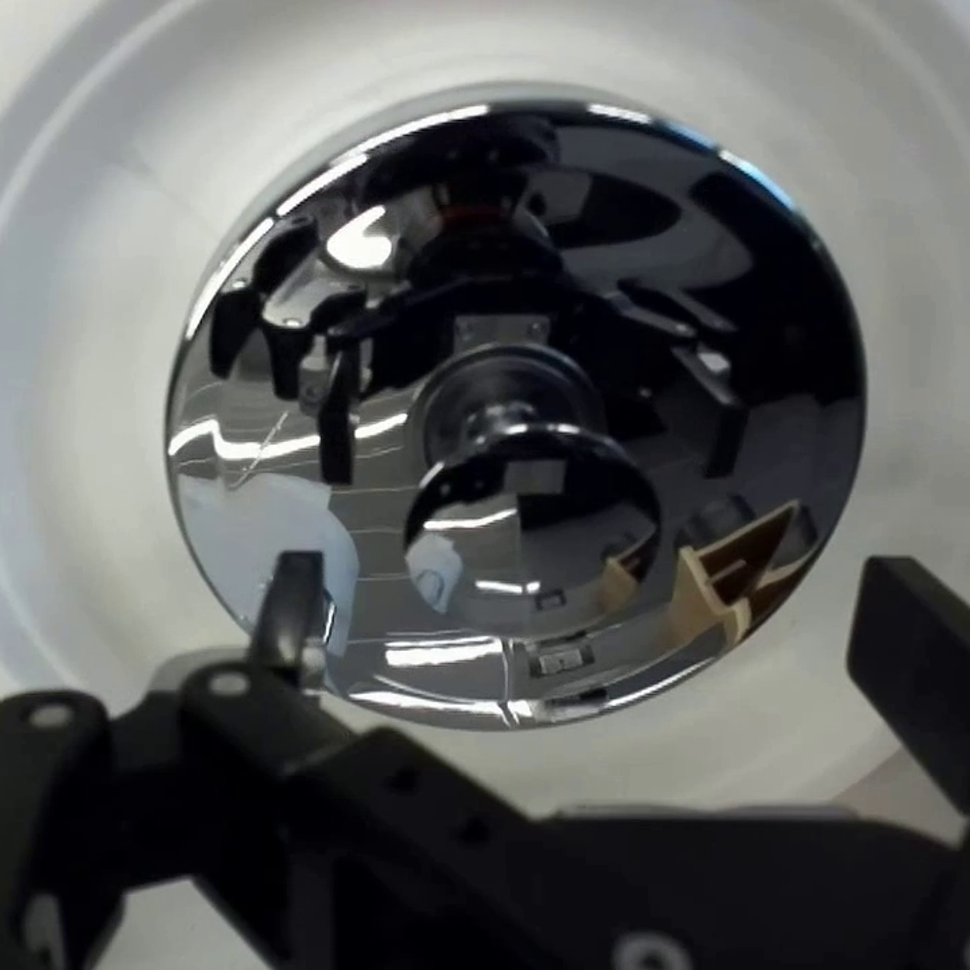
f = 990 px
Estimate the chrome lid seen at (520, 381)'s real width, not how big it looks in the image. 13.1 centimeters
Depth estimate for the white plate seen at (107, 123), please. 15.5 centimeters
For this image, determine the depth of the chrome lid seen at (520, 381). 18.2 centimeters
